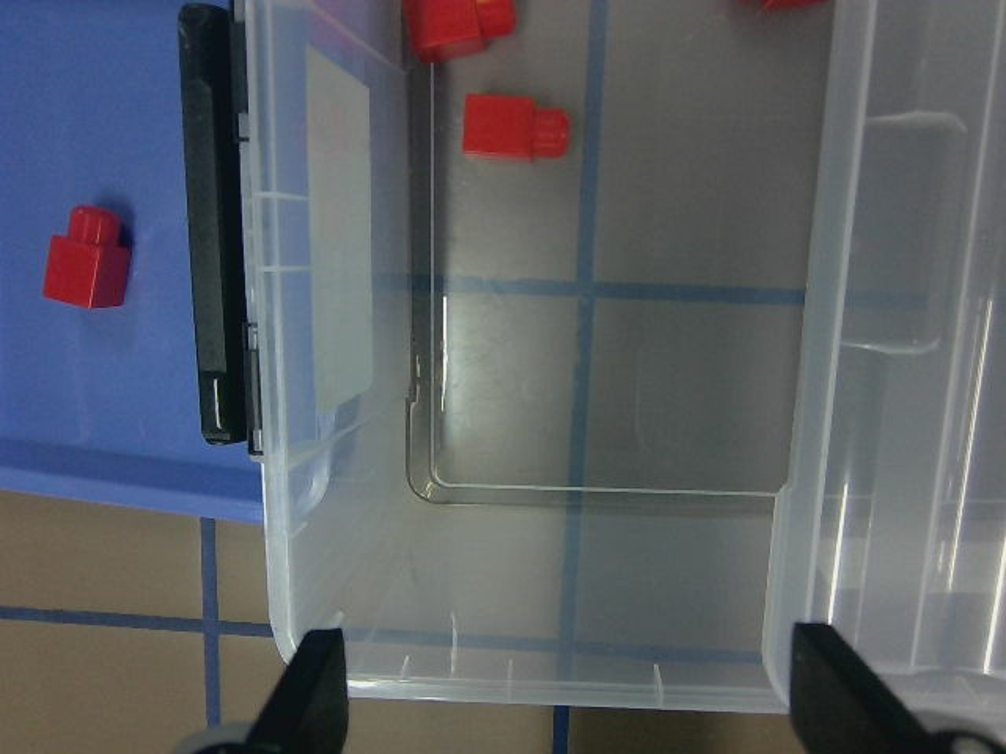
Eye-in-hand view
1. What's the distance from my viewpoint to the red block at pixel (x=88, y=263) in inches? Round it.
17
2. How far does the red block at pixel (x=88, y=263) extend at its longest in inches? Round it.
2
